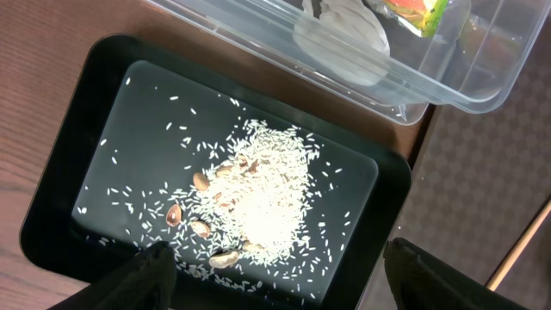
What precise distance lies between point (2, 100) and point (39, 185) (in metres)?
0.09

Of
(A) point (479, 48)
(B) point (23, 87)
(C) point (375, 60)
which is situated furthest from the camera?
(B) point (23, 87)

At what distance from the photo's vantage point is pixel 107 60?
0.701 ft

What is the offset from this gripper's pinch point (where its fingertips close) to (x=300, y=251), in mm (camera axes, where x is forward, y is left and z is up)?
(175, -23, -60)

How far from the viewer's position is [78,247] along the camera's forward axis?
0.24 meters

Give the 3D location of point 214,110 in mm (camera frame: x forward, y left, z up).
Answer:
(249, 56, 40)

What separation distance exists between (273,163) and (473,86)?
0.531ft

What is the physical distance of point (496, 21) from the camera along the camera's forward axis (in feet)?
0.65

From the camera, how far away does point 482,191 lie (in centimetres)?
28.8

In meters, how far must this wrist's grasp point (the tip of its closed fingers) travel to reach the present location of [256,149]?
0.17

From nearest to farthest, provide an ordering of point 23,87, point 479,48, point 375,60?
point 375,60 < point 479,48 < point 23,87

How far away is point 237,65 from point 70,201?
188mm

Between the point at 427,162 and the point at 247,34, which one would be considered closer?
the point at 247,34

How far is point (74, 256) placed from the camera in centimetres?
23.7

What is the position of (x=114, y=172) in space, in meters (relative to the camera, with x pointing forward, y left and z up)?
(0.245, 0.143, -0.015)

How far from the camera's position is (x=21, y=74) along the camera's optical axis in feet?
0.76

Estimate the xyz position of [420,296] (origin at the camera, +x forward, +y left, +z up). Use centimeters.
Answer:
(6.8, -3.5, -3.5)

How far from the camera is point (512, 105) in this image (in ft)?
0.93

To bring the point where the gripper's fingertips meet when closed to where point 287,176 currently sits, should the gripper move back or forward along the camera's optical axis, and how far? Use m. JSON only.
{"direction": "forward", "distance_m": 0.166}

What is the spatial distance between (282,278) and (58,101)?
257mm

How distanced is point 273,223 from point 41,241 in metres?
0.19

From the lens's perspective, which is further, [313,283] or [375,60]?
[313,283]

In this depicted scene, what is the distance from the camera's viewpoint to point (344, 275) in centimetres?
27.3

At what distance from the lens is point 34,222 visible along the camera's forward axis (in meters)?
0.21

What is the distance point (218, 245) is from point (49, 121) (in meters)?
0.18

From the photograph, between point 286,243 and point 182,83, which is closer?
point 182,83

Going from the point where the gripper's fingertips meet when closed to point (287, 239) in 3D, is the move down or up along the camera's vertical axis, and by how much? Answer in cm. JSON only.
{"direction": "down", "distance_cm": 4.7}
